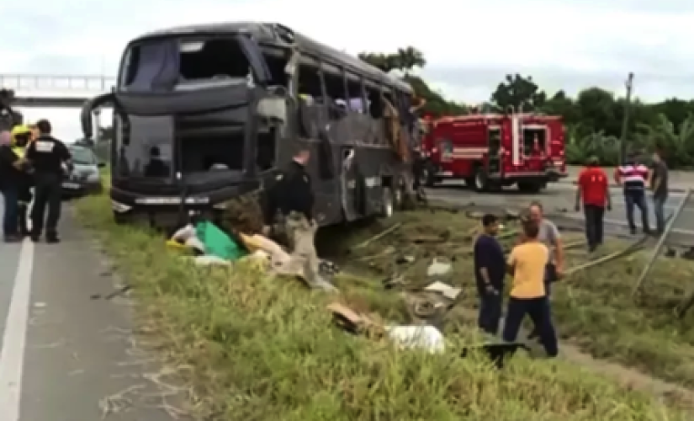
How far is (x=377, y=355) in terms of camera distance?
727 centimetres

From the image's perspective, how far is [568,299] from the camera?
54.0ft

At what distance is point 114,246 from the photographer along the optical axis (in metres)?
16.3

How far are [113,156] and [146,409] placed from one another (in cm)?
1304

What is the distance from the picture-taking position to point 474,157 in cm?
4394

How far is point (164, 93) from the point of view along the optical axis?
62.8 ft

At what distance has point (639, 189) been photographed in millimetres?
23594

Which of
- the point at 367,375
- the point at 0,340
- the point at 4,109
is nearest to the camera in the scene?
the point at 367,375

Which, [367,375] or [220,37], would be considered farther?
[220,37]

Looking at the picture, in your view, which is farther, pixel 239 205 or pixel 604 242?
pixel 604 242

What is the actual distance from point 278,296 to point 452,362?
11.0ft

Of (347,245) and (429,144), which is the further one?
(429,144)

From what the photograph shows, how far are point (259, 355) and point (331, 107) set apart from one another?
45.3ft

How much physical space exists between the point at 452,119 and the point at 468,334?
3679cm

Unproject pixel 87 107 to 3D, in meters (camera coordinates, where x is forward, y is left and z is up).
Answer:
(20.12, 4.22, 1.67)

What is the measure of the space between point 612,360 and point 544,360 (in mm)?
3855

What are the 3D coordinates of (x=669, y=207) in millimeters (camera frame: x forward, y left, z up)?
(31016, -8068, 74)

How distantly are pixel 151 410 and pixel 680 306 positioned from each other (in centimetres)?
984

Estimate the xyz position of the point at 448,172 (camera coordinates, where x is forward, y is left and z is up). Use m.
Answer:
(45.81, -3.77, 1.42)

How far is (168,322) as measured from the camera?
9.80m

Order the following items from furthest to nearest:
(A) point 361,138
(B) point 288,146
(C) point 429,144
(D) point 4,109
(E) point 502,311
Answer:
1. (C) point 429,144
2. (D) point 4,109
3. (A) point 361,138
4. (B) point 288,146
5. (E) point 502,311

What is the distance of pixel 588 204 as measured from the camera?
20.6 m

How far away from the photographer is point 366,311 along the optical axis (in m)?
12.4
